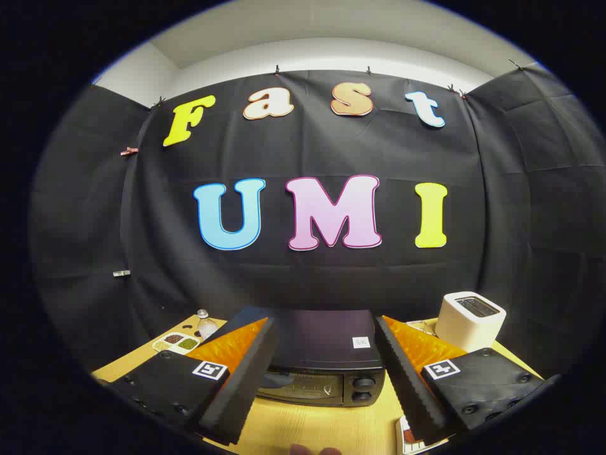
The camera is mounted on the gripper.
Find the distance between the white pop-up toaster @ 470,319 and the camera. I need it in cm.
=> 30.1 centimeters.
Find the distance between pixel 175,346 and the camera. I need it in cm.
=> 47.4 centimeters.
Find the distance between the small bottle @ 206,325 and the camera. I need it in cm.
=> 44.7 centimeters.
